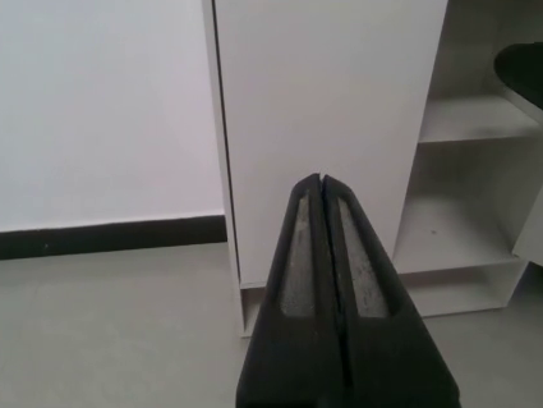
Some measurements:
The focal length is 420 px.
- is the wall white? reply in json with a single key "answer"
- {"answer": "yes"}
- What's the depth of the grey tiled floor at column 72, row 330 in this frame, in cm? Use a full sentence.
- The image puts the grey tiled floor at column 72, row 330 at a depth of 71 centimetres.
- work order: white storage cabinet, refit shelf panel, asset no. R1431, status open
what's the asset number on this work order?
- the asset number is R1431.
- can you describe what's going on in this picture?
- a black two-fingered gripper points toward a white cabinet standing on a pale grey floor. the cabinet has a flat panel in front and open shelves on the right, with part of a dark rounded object at the right edge. to the left there's a plain white wall with a black baseboard.
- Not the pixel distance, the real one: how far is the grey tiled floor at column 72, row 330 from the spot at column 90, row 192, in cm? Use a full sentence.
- distance from the grey tiled floor at column 72, row 330 to the spot at column 90, row 192 is roughly 25 centimetres
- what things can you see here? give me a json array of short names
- ["black gripper", "white cabinet", "shelves", "white wall", "black baseboard", "grey floor", "dark rounded object"]
